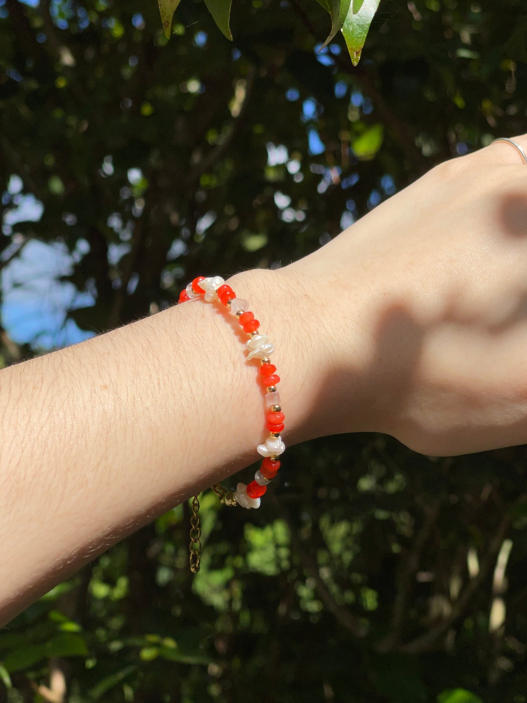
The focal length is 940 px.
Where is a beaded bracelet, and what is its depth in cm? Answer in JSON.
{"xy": [271, 402], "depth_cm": 27.3}
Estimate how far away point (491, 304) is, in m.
0.281
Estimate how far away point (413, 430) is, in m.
0.297
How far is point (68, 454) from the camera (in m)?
0.248
